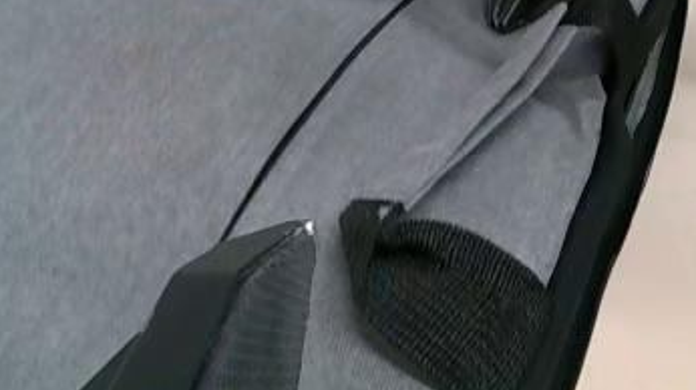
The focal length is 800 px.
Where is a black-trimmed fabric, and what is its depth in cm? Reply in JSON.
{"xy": [459, 310], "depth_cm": 20.8}
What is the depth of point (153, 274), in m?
0.211
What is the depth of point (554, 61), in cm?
26.9
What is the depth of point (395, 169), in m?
0.240
